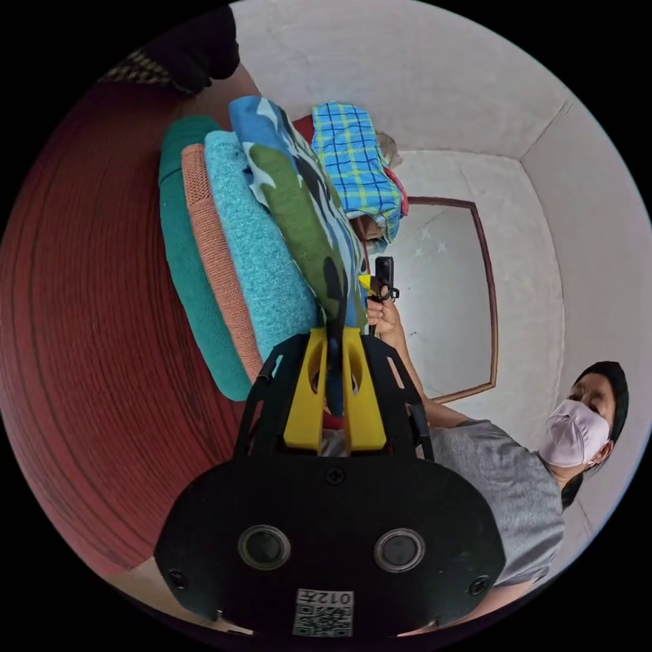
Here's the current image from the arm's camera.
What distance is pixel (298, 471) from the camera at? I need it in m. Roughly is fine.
0.05
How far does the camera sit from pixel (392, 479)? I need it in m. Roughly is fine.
0.04
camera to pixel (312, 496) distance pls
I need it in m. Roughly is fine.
0.04
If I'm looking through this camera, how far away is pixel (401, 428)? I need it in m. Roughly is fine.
0.07
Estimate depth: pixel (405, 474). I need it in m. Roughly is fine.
0.05
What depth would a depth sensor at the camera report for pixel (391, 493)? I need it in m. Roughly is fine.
0.04
